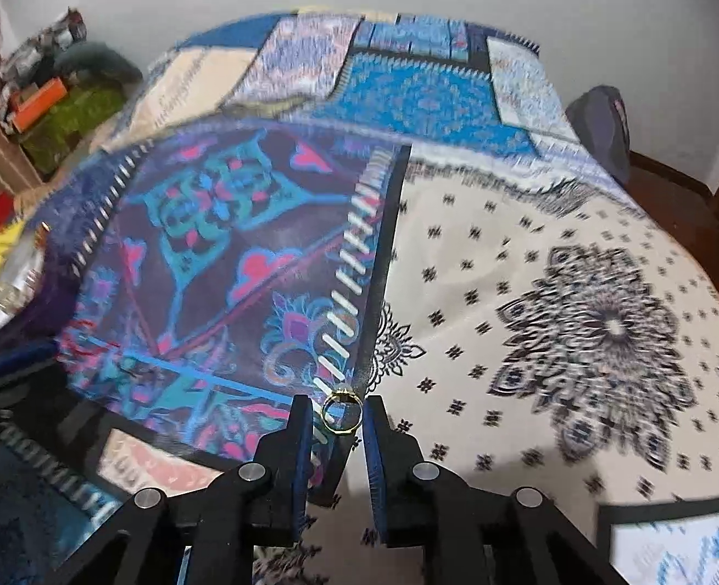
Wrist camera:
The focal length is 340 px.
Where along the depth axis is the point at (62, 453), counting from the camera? About 111 mm.
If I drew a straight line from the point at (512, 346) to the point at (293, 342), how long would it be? About 94 mm.
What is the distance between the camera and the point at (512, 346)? About 120 mm.
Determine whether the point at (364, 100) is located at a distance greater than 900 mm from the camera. No.
